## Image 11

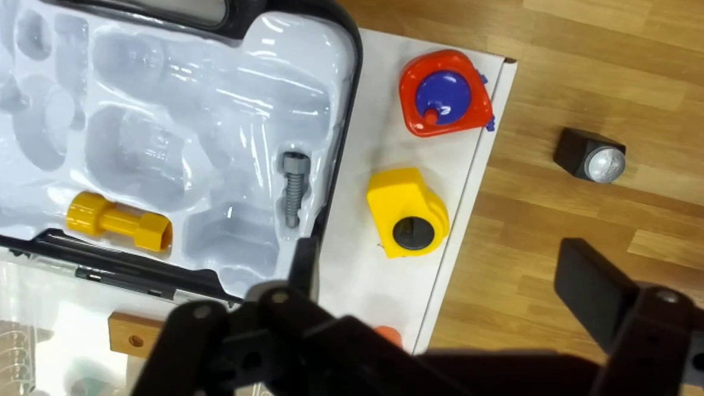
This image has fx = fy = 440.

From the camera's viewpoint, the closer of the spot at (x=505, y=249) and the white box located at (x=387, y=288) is the white box located at (x=387, y=288).
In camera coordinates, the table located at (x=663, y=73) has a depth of 398 millimeters.
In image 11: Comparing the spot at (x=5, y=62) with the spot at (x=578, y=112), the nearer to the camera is the spot at (x=5, y=62).
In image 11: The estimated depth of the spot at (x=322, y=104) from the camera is 282 millimeters.
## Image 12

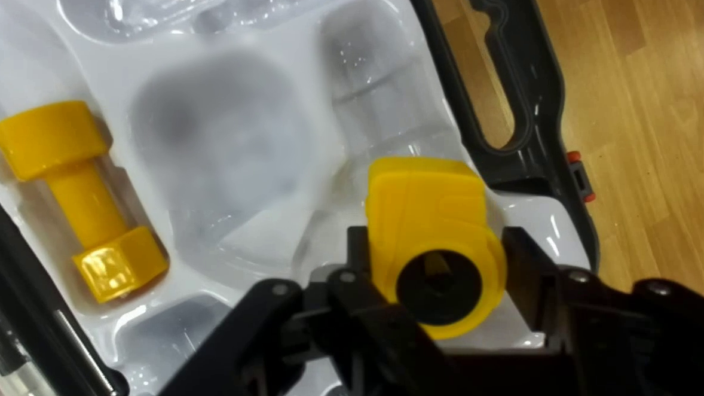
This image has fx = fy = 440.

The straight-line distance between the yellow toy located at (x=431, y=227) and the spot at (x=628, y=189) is 304 millimeters.
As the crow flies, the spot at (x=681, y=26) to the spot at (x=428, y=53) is 323 millimeters.
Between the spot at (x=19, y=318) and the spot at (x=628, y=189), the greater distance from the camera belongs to the spot at (x=628, y=189).
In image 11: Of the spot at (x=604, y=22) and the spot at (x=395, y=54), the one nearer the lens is the spot at (x=395, y=54).
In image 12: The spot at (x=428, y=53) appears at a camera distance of 172 millimeters.
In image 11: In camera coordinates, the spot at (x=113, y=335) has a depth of 398 millimeters.
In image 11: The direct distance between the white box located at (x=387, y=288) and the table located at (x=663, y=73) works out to 320 millimeters.
